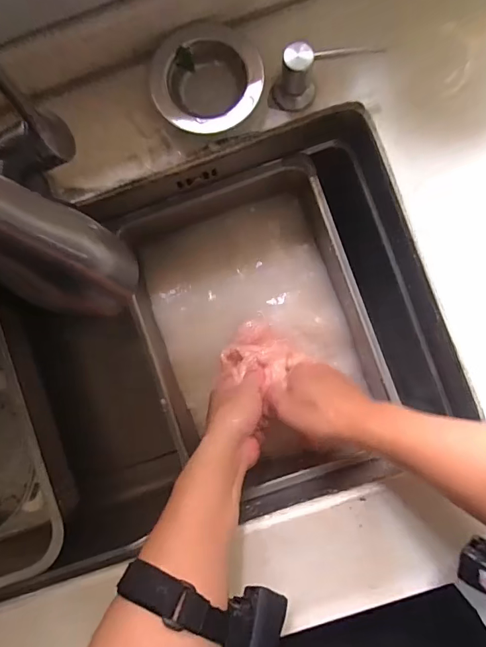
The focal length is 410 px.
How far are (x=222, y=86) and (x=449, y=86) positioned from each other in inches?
8.93

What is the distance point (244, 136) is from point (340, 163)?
16.9 centimetres

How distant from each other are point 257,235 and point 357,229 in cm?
14.0

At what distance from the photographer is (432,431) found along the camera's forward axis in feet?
1.058

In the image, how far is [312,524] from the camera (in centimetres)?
39.8

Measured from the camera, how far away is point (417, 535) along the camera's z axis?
0.387 meters

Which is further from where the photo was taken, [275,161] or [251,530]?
[275,161]

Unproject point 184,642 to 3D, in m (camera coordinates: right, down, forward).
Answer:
(-0.037, 0.203, 0.261)

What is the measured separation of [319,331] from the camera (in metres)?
0.529

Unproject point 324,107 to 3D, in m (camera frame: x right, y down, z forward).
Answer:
(0.082, -0.219, 0.415)

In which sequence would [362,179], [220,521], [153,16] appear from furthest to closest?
[362,179]
[153,16]
[220,521]

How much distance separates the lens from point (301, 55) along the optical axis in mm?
364

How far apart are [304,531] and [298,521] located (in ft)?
0.035

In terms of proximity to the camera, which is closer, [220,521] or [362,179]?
[220,521]

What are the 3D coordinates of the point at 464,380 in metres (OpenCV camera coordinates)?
(0.217, 0.055, 0.402)

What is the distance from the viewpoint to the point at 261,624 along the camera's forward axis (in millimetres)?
302

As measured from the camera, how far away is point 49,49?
1.258ft

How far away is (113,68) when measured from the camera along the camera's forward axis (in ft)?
1.435

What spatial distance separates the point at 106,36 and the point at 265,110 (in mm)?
165

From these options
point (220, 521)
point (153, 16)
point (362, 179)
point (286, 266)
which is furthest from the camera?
point (286, 266)

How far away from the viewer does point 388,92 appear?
16.15 inches

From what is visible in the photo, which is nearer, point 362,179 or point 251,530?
point 251,530

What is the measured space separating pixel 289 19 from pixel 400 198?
22.0 cm
